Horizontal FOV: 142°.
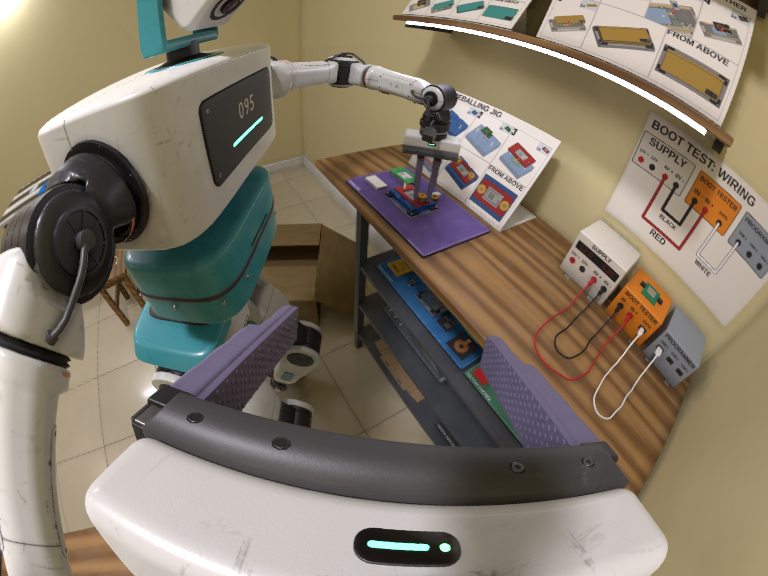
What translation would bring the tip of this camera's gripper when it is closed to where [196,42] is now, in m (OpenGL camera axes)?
(-0.220, 0.315, -0.024)

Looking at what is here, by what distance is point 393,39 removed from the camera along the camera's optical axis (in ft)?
3.44

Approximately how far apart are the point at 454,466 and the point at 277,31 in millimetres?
2559

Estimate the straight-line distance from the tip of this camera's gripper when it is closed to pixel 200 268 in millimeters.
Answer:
262

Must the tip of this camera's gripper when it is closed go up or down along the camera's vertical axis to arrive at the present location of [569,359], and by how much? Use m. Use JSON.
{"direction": "down", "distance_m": 0.109}

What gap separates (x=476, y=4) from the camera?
1.707ft

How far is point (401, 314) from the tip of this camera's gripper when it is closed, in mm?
701

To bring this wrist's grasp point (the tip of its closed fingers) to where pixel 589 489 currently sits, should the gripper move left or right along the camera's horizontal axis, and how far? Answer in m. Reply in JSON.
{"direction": "right", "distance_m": 0.046}

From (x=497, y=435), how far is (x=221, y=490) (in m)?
0.78

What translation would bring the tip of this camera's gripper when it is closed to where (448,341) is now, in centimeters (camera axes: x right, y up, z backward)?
(17.2, -11.3, -62.6)

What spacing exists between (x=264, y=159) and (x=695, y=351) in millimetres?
2828

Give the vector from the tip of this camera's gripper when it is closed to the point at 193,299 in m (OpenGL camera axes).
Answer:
(-0.256, 0.019, -0.151)

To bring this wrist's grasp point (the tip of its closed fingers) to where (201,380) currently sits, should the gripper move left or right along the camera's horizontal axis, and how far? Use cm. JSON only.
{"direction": "left", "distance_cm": 7.2}

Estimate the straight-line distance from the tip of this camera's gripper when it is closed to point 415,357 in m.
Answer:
0.87

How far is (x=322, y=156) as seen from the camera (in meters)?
2.18

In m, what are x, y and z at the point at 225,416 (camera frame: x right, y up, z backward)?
(-0.041, -0.033, -0.068)

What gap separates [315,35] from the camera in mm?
1560

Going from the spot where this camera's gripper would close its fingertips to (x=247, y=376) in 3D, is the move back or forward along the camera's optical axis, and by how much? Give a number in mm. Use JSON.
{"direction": "back", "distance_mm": 80}

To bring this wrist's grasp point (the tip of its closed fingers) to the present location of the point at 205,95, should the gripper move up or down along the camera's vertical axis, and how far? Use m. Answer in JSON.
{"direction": "up", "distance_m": 0.212}

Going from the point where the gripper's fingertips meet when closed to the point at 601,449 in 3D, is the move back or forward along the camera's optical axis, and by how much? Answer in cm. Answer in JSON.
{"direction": "back", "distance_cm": 13.6}
